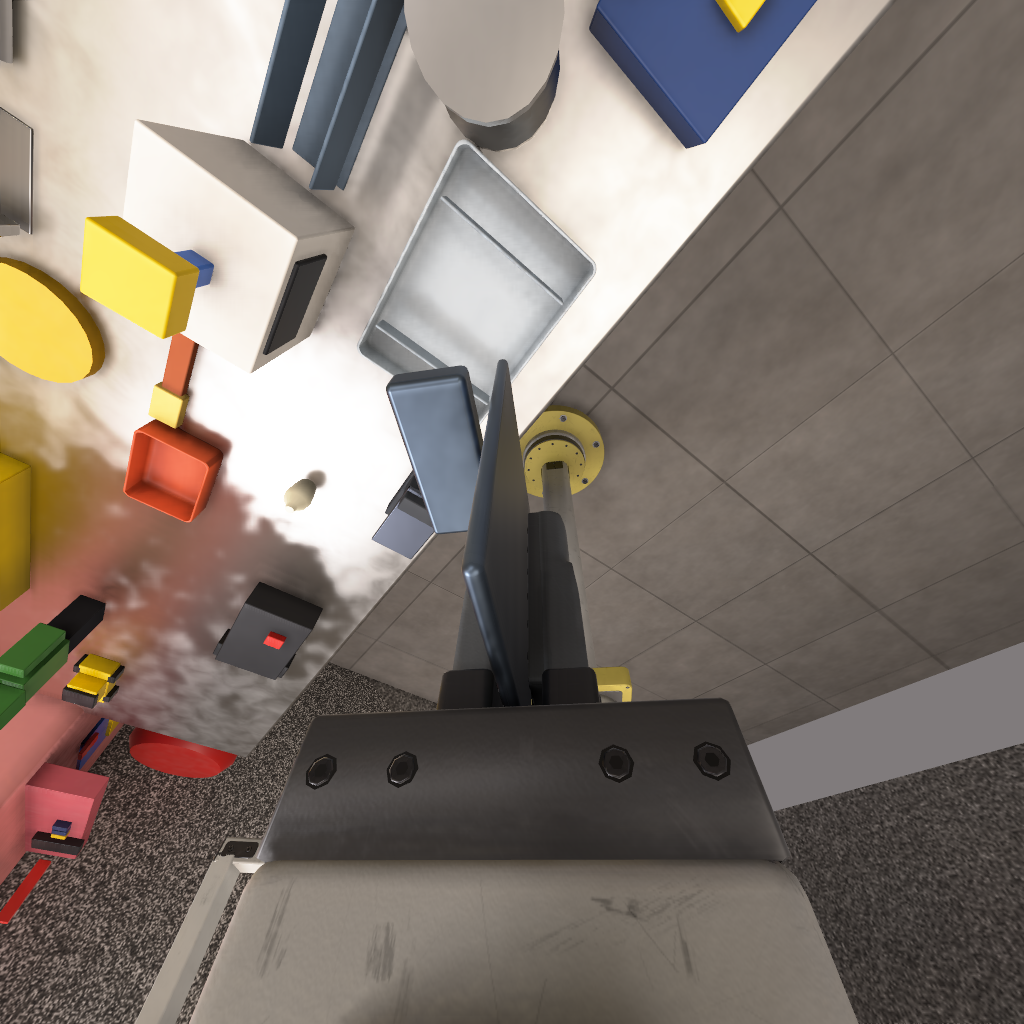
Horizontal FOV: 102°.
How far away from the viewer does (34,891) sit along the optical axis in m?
1.353

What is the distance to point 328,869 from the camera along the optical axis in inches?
2.08

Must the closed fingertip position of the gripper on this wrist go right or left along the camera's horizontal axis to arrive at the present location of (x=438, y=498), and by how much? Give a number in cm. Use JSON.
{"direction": "left", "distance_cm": 2.7}

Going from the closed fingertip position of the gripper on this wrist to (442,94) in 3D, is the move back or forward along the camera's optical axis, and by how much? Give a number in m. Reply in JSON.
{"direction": "forward", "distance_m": 0.120}

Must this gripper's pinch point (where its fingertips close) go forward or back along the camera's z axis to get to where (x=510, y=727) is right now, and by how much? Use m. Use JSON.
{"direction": "back", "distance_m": 0.066}

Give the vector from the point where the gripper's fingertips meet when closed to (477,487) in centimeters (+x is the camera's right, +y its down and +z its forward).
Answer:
(-0.9, -1.0, -6.8)

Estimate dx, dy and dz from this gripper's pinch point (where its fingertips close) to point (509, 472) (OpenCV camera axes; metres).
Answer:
(-0.005, -0.015, -0.042)

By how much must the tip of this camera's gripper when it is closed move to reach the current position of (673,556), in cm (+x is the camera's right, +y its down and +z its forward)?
(70.8, 19.0, 167.5)

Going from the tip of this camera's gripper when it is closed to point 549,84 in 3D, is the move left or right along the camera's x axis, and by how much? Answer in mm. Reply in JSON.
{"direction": "right", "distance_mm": 26}

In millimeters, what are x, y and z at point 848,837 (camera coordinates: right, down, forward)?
(2615, 2530, 3179)

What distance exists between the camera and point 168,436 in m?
0.532

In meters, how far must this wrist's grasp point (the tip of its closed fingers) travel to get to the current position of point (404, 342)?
0.373

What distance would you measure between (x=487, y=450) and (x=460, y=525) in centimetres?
6.8

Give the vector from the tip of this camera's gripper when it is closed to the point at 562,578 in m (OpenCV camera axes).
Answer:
(0.008, 0.010, -0.030)

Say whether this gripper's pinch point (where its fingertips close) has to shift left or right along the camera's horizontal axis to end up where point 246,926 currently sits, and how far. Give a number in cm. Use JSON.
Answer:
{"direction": "left", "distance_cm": 3.6}

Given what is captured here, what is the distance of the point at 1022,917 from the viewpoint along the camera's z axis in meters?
2.422

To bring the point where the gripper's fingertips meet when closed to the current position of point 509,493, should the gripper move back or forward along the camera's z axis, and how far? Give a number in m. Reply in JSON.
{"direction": "back", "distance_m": 0.046}

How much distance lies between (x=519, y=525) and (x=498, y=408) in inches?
1.13

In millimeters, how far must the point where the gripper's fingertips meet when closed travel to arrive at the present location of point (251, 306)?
347

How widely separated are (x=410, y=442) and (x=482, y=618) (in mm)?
76
